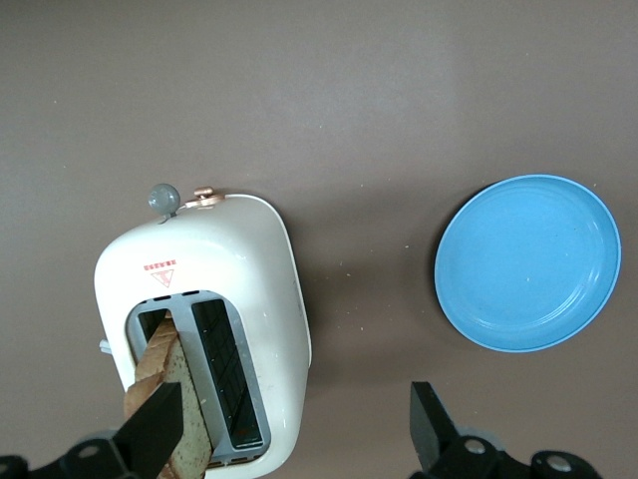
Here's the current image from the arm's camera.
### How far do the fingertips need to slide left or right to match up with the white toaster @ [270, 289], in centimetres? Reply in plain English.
The lateral offset of the white toaster @ [270, 289] from the gripper fingertips is 2.9 cm to the left.

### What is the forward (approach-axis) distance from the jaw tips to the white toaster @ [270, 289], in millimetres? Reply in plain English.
Only counting the approach direction, the white toaster @ [270, 289] is forward of the fingertip plane by 131 mm.

